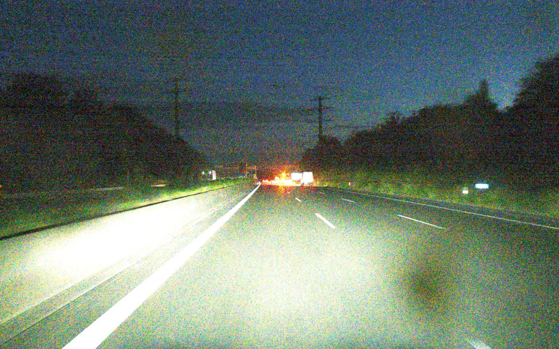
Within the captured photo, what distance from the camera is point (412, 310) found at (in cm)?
619

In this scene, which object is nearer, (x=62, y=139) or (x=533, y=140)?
(x=533, y=140)

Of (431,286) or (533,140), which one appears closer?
(431,286)

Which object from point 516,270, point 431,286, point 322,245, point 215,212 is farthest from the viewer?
point 215,212

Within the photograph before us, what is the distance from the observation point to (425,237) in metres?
14.0

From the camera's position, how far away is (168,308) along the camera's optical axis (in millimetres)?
6211

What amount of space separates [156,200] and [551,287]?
10332 millimetres

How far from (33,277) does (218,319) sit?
95.8 inches

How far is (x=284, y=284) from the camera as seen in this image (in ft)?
25.2

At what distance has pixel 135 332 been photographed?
5.27 m

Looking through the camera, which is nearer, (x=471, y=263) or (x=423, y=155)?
(x=471, y=263)

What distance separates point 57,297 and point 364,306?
3.79m

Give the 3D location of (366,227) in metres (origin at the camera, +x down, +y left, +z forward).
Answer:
(1.59, -2.70, 16.60)

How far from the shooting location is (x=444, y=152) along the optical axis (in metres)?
50.2

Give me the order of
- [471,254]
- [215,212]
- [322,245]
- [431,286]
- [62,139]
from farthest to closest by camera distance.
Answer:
1. [62,139]
2. [215,212]
3. [322,245]
4. [471,254]
5. [431,286]

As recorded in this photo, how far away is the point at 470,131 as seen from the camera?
49.1 m

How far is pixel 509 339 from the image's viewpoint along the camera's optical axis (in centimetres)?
509

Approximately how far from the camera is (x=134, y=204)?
12.8 m

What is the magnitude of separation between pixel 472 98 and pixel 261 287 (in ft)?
175

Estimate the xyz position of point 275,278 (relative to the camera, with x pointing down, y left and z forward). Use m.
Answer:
(1.51, 0.06, 8.09)

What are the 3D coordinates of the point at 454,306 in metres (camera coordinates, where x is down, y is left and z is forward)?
(1.52, -2.10, 6.39)

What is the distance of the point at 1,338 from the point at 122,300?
5.41ft

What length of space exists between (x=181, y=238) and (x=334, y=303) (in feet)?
24.3
